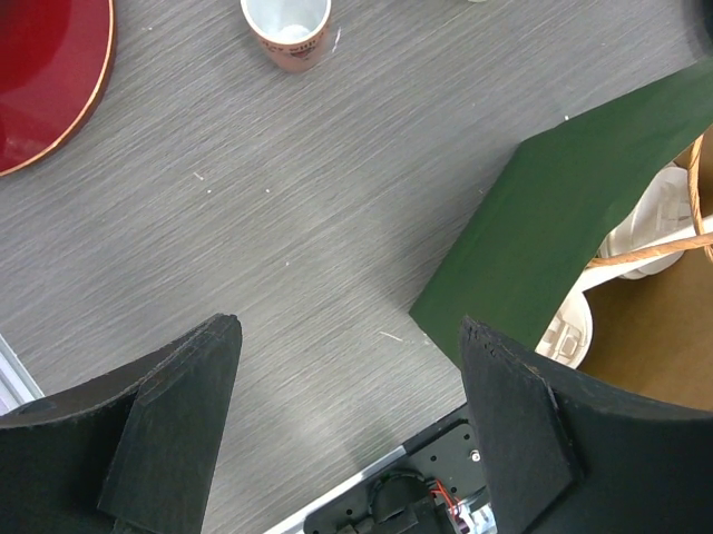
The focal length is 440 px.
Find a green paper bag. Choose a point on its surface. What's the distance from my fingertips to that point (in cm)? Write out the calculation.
Where the fingertips would meet: pixel (347, 323), depth ≈ 14.9 cm
Green paper bag: pixel (575, 178), depth ≈ 24.5 cm
Forward = object depth - fingertip depth = 24.5 - 14.9 = 9.6 cm
Right of the fingertips ≈ 12.6 cm
Down from the fingertips ≈ -6.9 cm
Distance = √(forward² + right² + down²) = √(9.6² + 12.6² + (-6.9)²) = 17.3 cm
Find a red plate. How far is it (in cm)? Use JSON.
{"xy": [56, 41], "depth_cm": 40.0}
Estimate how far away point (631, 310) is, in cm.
33.3
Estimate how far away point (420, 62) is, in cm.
42.4
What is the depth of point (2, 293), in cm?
41.4
